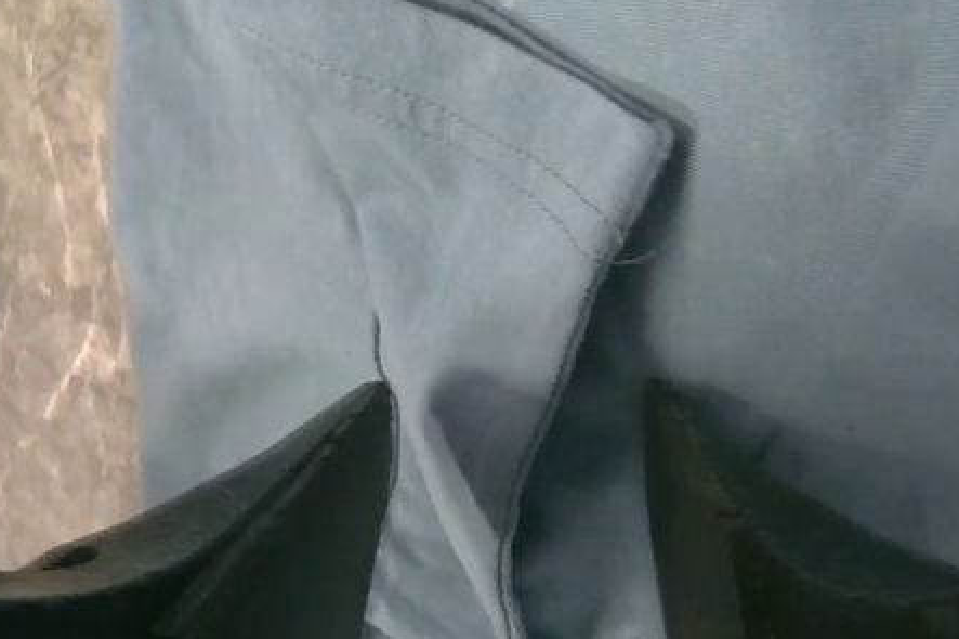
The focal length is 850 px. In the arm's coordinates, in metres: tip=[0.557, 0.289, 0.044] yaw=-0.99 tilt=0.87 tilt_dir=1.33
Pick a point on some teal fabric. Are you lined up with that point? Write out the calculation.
Teal fabric: at (784, 98)
Where the gripper would land if lowered straight down: (530, 393)
Offset right in the picture ≈ 0.039 m
Offset up in the picture ≈ 0.052 m
Picture right, in the arm's axes = (cos(yaw), sin(yaw)) = (cos(-0.99), sin(-0.99)) = (0.549, -0.836)
Picture up, in the arm's axes = (-sin(yaw), cos(yaw)) = (0.836, 0.549)
Move = offset right × picture right + offset up × picture up = 0.039 × (0.549, -0.836) + 0.052 × (0.836, 0.549) = (0.065, -0.004) m
Goal = tip + move = (0.557, 0.289) + (0.065, -0.004) = (0.622, 0.285) m
Distance to move = √(0.065² + (-0.004)²) = 0.065 m
Lined up (within 0.02 m)? 0.065 ≥ 0.02, so no
